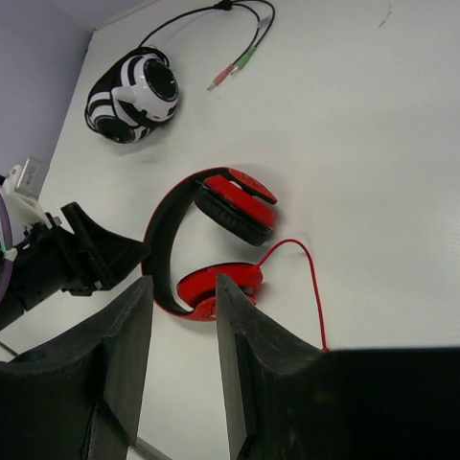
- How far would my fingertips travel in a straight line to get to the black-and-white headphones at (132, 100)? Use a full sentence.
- The Euclidean distance from the gripper fingertips to the black-and-white headphones at (132, 100) is 42.4 centimetres.
